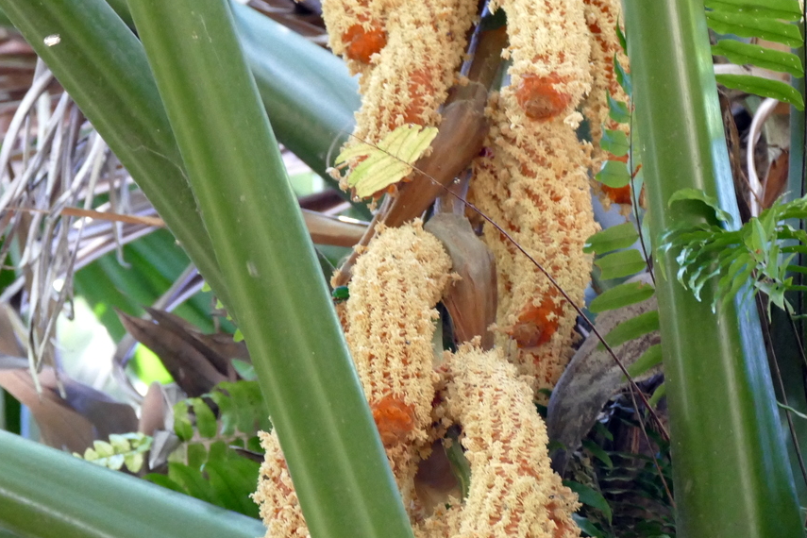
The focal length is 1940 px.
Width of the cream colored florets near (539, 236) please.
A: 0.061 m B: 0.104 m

A: 0.061 m

